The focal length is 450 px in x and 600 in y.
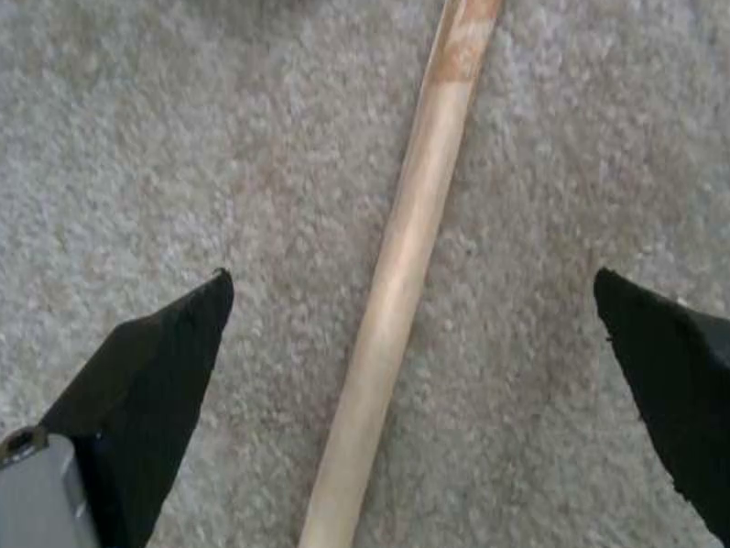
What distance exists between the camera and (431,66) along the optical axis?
0.450 feet

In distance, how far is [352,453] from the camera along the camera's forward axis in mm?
123

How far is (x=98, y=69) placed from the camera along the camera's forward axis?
171 millimetres

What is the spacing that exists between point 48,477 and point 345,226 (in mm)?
99

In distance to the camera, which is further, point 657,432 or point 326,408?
point 326,408

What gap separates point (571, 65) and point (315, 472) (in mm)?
127

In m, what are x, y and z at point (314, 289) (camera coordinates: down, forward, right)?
(0.004, 0.147, -0.016)

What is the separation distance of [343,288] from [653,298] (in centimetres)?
8.7

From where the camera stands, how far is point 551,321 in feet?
0.434

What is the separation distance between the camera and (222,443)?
0.144 m

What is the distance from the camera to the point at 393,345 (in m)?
0.127

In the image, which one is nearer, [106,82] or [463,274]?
[463,274]

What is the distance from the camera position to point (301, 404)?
0.142 m

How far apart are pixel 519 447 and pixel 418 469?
3.1 cm

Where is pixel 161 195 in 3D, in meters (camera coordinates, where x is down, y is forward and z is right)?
(-0.021, 0.160, -0.072)

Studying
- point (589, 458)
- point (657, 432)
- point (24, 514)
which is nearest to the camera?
point (24, 514)

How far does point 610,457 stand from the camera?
125 mm

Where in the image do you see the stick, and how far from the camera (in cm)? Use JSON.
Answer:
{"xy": [397, 281], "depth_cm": 12.8}
